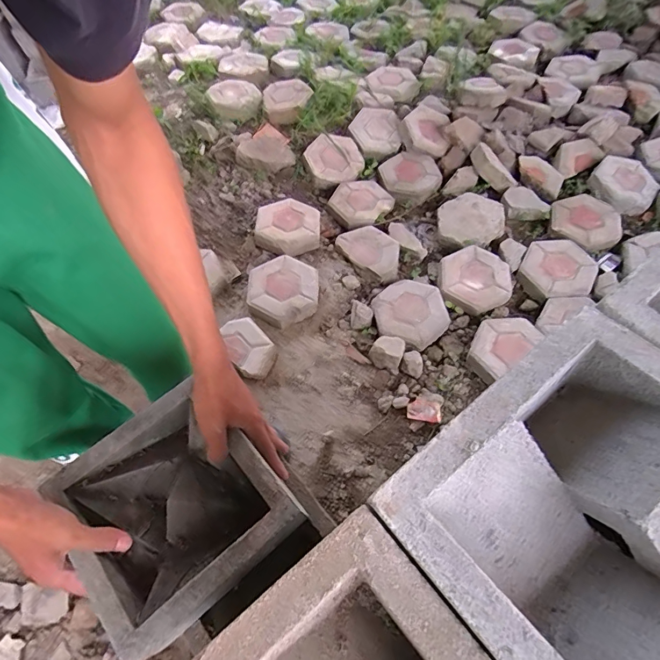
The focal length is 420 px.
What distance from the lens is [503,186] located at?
1345mm

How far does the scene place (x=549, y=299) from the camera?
117.8 centimetres

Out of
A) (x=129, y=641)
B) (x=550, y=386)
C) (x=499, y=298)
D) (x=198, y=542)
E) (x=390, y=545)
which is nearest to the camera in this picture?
(x=390, y=545)

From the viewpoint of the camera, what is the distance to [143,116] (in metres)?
0.35

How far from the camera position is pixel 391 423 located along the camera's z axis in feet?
3.43

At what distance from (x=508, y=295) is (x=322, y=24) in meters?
1.50

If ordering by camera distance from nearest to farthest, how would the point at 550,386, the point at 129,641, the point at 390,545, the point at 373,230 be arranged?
the point at 390,545, the point at 550,386, the point at 129,641, the point at 373,230

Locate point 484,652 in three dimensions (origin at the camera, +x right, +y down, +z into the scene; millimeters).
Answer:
(73, 152, 198)

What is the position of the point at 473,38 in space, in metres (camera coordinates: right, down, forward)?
(0.573, -1.159, 1.672)

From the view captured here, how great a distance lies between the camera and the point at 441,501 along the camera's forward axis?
235 millimetres

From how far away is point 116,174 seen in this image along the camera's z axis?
36.1 centimetres

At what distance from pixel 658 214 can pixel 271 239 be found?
1188mm

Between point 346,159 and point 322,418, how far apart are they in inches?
34.75

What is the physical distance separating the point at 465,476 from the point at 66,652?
1022mm

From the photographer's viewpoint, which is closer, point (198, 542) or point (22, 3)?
point (22, 3)

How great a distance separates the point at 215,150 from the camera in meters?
1.45

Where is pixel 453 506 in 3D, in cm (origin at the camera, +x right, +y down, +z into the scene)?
(7.0, 10.0, 23.8)

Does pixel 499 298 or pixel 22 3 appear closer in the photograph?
pixel 22 3

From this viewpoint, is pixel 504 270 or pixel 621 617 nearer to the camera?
pixel 621 617

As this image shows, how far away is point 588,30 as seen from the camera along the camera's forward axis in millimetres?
1713

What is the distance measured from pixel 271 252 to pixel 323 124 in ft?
1.74

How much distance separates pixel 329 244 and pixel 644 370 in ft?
3.61

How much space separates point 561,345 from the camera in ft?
0.90
